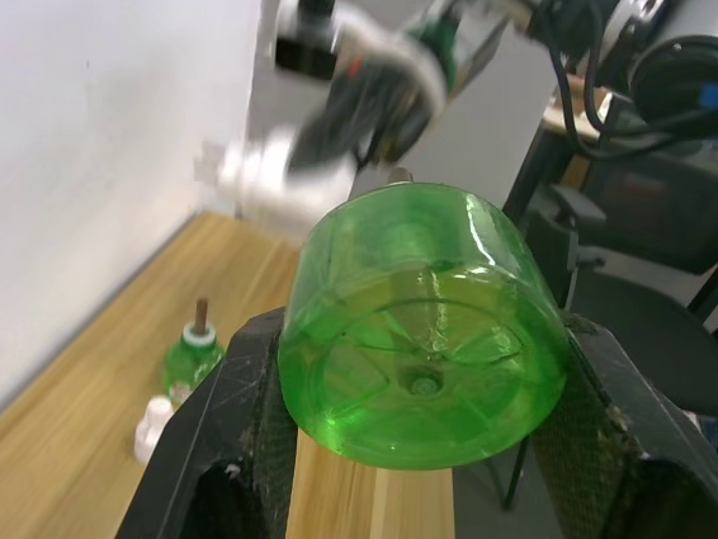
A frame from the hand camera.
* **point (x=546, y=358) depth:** 7.0 cm
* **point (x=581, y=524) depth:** 6.7 cm
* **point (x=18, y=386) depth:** 31.9 cm
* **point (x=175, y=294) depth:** 44.9 cm
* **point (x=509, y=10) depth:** 26.9 cm
